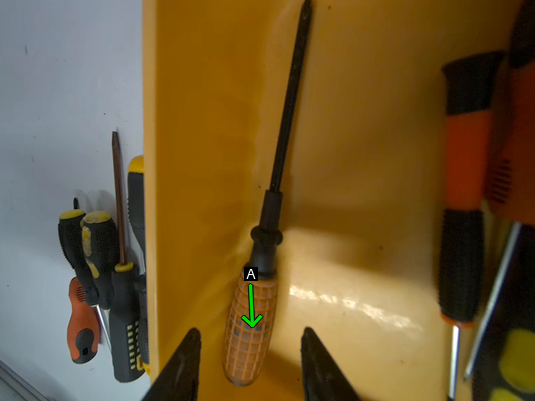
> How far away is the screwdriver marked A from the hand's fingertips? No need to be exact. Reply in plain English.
The screwdriver marked A is 1 inch away.
